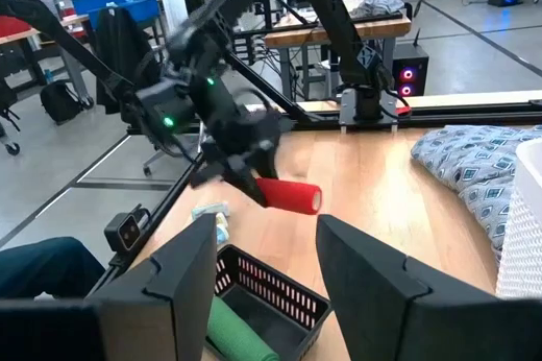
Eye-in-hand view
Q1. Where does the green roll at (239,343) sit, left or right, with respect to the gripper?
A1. left

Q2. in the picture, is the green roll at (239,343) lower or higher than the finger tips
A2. lower

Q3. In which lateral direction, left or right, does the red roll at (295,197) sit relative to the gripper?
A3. right

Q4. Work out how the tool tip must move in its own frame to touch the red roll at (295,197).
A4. right by 6.5 cm; down by 14.1 cm; forward by 32.5 cm

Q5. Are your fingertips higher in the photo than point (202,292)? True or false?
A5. true

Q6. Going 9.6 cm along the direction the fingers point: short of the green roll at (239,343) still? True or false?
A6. true

